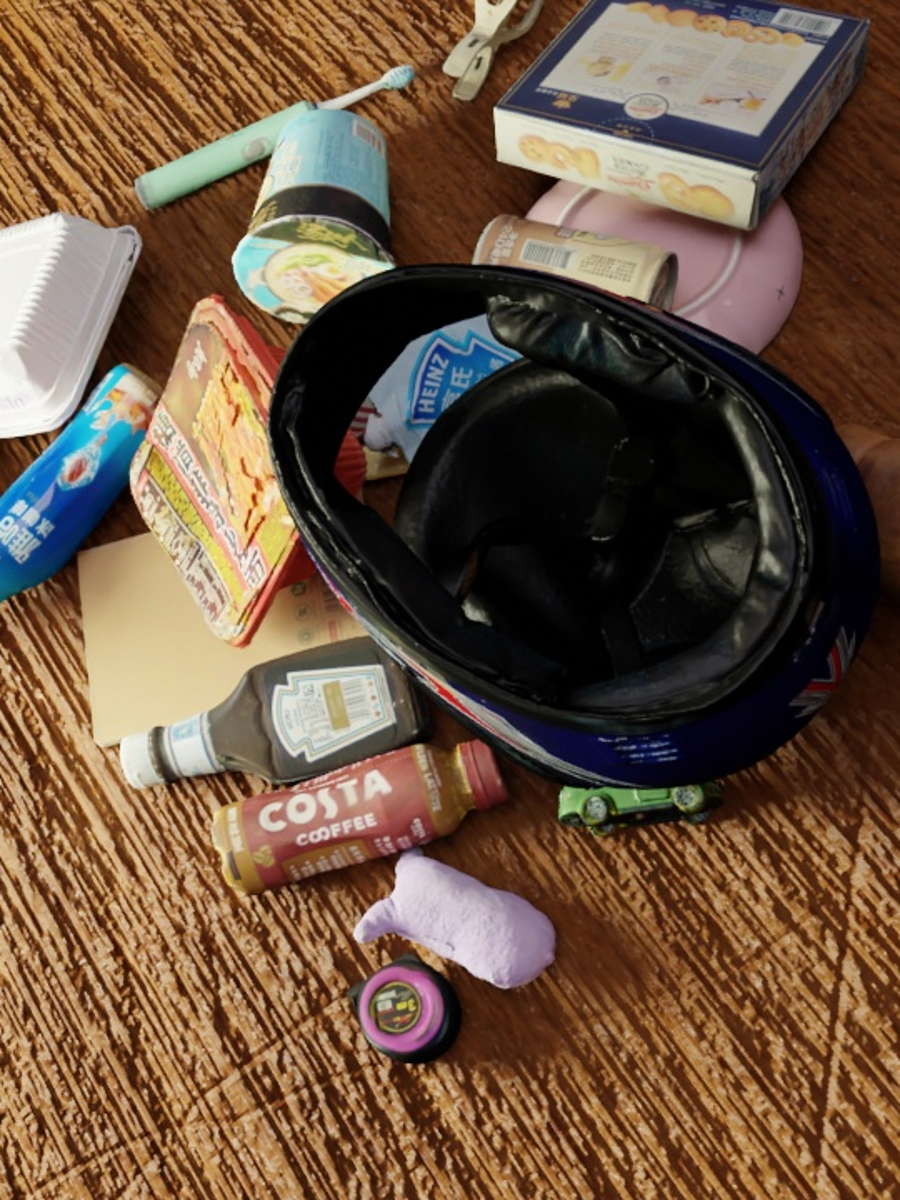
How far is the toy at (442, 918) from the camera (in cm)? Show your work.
Opposite edges: (382, 899), (542, 972)
Actual size ≈ 10.1 cm
Size in the image = √((542 - 382)² + (972 - 899)²) = 176 px
Focal length ≈ 1530 px
Distance = focal length · actual size / size in the image = 1530 · 10.1 / 176 = 87.8 cm
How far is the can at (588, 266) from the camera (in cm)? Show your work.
Opposite edges: (481, 234), (676, 282)
Actual size ≈ 12.5 cm
Size in the image = √((676 - 481)² + (282 - 234)²) = 201 px
Distance = focal length · actual size / size in the image = 1530 · 12.5 / 201 = 95.1 cm
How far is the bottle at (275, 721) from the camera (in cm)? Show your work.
Opposite edges: (123, 774), (411, 680)
Actual size ≈ 19.0 cm
Size in the image = √((411 - 123)² + (774 - 680)²) = 303 px
Distance = focal length · actual size / size in the image = 1530 · 19.0 / 303 = 95.9 cm
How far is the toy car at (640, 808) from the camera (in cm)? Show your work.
Opposite edges: (558, 807), (720, 804)
Actual size ≈ 9.3 cm
Size in the image = √((720 - 558)² + (807 - 804)²) = 162 px
Distance = focal length · actual size / size in the image = 1530 · 9.3 / 162 = 87.8 cm
